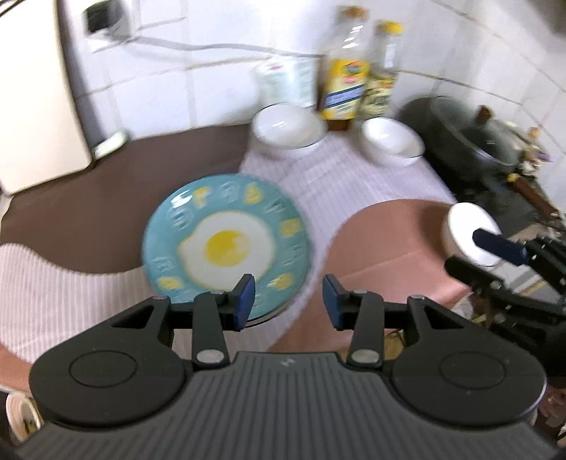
Along the camera's viewing axis, the plate seen at column 226, row 247 is thirty-two centimetres out.
Relative to the camera, the cloth seen at column 70, row 283 sits at a depth of twenty-eight centimetres.
Between the spot at pixel column 440, row 306 and the spot at pixel column 111, row 124, the one lying at greater depth is the spot at pixel column 111, row 124.
The range from the camera to the spot at pixel column 65, row 145 is thirty-four centimetres.
